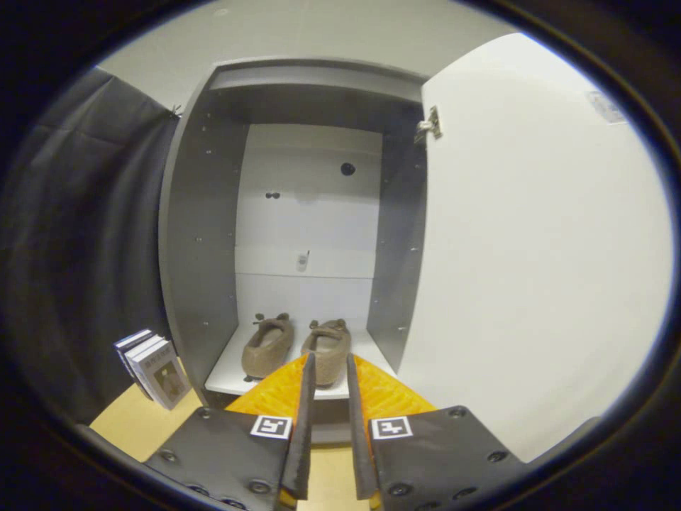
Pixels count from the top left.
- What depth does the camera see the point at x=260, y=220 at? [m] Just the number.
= 0.53
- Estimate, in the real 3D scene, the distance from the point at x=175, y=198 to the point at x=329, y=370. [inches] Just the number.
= 14
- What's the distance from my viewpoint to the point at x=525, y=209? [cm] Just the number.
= 14
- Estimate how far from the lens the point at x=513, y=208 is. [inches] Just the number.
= 6
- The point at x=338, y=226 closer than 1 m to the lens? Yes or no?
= yes
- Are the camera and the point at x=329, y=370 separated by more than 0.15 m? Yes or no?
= yes
